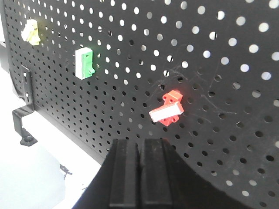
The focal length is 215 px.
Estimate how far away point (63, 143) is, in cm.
38.8
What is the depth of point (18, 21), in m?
0.371
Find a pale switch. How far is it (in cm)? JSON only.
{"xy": [32, 33], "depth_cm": 32.7}
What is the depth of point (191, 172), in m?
0.080
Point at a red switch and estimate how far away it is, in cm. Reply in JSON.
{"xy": [168, 110], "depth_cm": 21.5}
